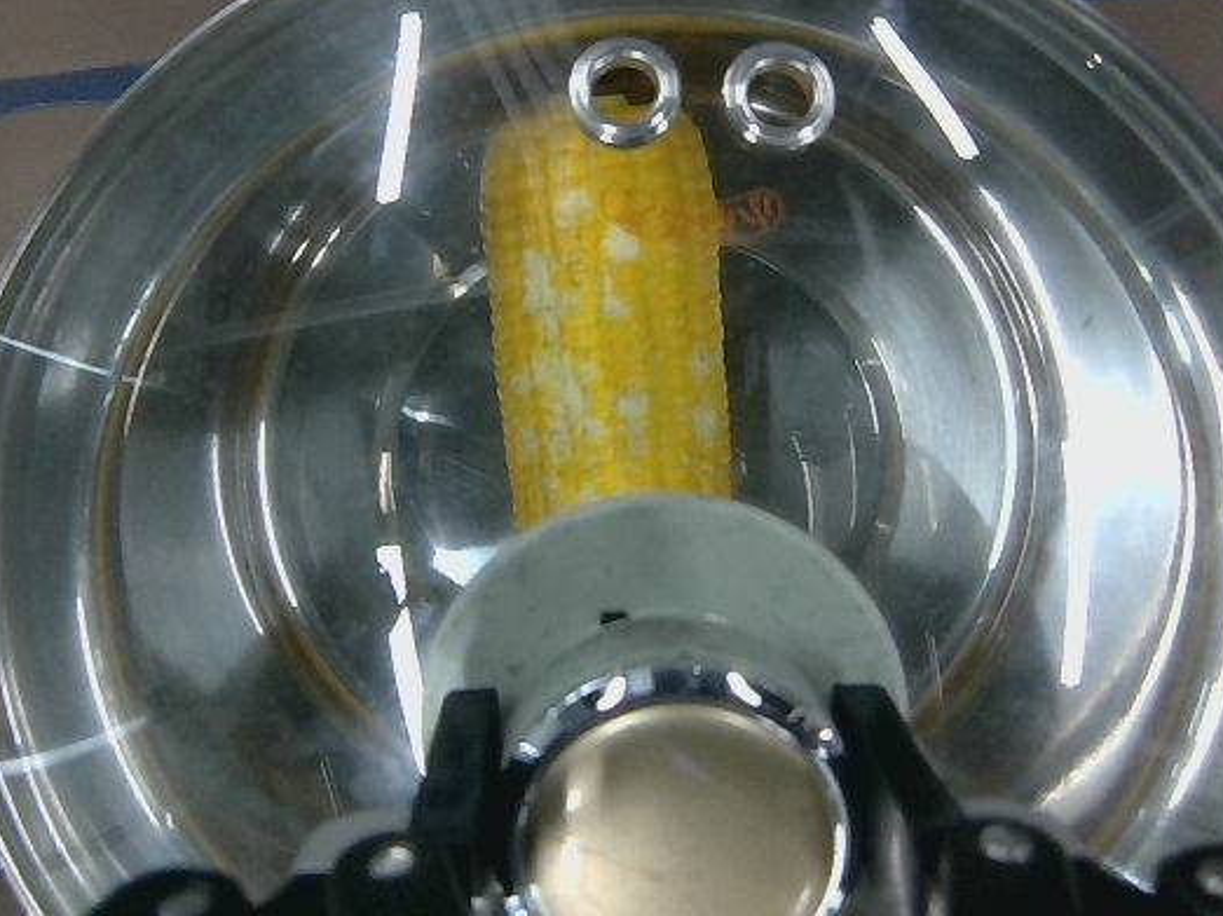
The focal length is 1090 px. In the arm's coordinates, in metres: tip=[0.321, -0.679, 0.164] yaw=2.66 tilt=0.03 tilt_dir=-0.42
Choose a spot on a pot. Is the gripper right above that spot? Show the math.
Pot: at (1025, 308)
Going straight down, the gripper lands at: (663, 746)
Offset right in the image ≈ 0.083 m
Offset up in the image ≈ 0.057 m
Image right, in the arm's axes = (cos(yaw), sin(yaw)) = (cos(2.66), sin(2.66)) = (-0.886, 0.463)
Image up, in the arm's axes = (-sin(yaw), cos(yaw)) = (-0.463, -0.886)
Move = offset right · image right + offset up · image up = 0.083 · (-0.886, 0.463) + 0.057 · (-0.463, -0.886) = (-0.100, -0.012) m
Goal = tip + move = (0.321, -0.679) + (-0.100, -0.012) = (0.221, -0.691) m
Distance to move = √((-0.100)² + (-0.012)²) = 0.101 m
Lined up (within 0.02 m)? 0.101 ≥ 0.02, so no
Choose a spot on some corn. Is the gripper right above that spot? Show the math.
Corn: at (603, 235)
Going straight down, the gripper lands at: (663, 746)
Offset right in the image ≈ -0.008 m
Offset up in the image ≈ 0.075 m
Image right, in the arm's axes = (cos(yaw), sin(yaw)) = (cos(2.66), sin(2.66)) = (-0.886, 0.463)
Image up, in the arm's axes = (-sin(yaw), cos(yaw)) = (-0.463, -0.886)
Move = offset right · image right + offset up · image up = -0.008 · (-0.886, 0.463) + 0.075 · (-0.463, -0.886) = (-0.028, -0.070) m
Goal = tip + move = (0.321, -0.679) + (-0.028, -0.070) = (0.293, -0.749) m
Distance to move = √((-0.028)² + (-0.070)²) = 0.075 m
Lined up (within 0.02 m)? 0.075 ≥ 0.02, so no
